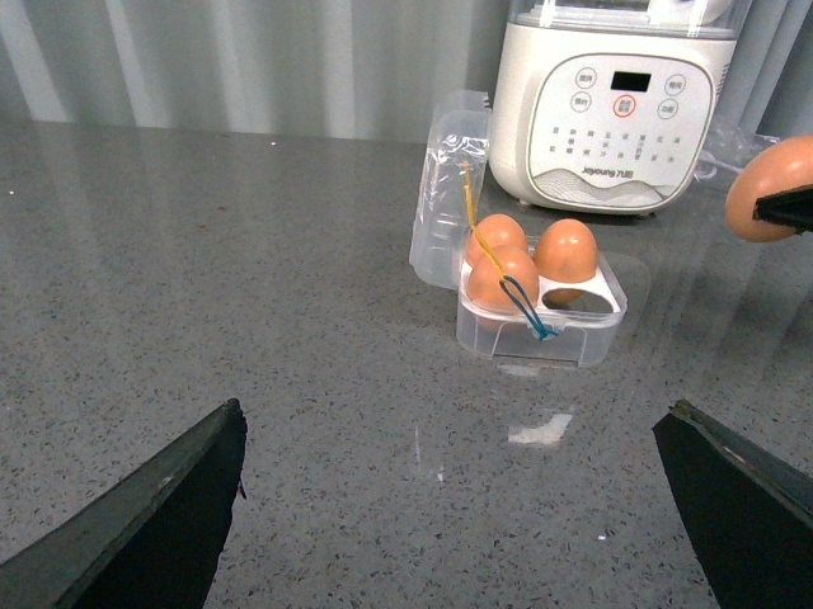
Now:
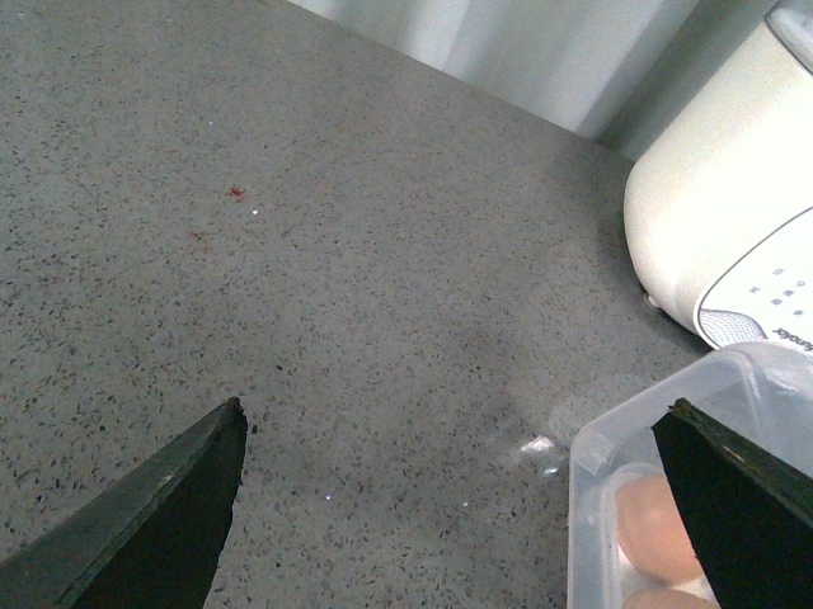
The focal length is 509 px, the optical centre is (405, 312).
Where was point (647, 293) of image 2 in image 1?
[516, 198]
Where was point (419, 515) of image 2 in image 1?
[355, 298]
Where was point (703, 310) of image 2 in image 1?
[534, 178]
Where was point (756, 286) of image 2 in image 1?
[551, 145]
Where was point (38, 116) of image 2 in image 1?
[102, 203]
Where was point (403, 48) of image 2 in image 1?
[324, 132]
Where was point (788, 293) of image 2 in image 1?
[571, 142]
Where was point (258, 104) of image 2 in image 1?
[230, 175]
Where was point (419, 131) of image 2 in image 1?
[341, 165]
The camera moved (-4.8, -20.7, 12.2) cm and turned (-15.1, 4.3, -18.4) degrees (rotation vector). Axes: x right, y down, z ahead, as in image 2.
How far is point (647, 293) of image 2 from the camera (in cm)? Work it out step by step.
Match in image 1: (516, 198)
Lens distortion: small
Without the rotation = (516, 198) rotated by (15.1, -4.3, 18.4) degrees = (540, 90)
Disparity in y = 90 − 293 = -203 px
Pixels from centre = 90 − 312 = -222 px
Depth = (focal length × move down − pixels from centre × move ahead) ÷ disparity = (509 × (-20.7) − (-222) × 12.2) ÷ (-203) = (-10536.3 − (-2708.4)) ÷ (-203) = -7827.9 ÷ (-203) = 38.6 cm
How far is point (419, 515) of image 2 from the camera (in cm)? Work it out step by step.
Match in image 1: (355, 298)
Lens distortion: small
Without the rotation = (355, 298) rotated by (15.1, -4.3, 18.4) degrees = (343, 138)
Disparity in y = 138 − 515 = -377 px
Pixels from centre = 138 − 312 = -174 px
Depth = (focal length × move down − pixels from centre × move ahead) ÷ disparity = (509 × (-20.7) − (-174) × 12.2) ÷ (-377) = (-10536.3 − (-2122.8)) ÷ (-377) = -8413.5 ÷ (-377) = 22.3 cm
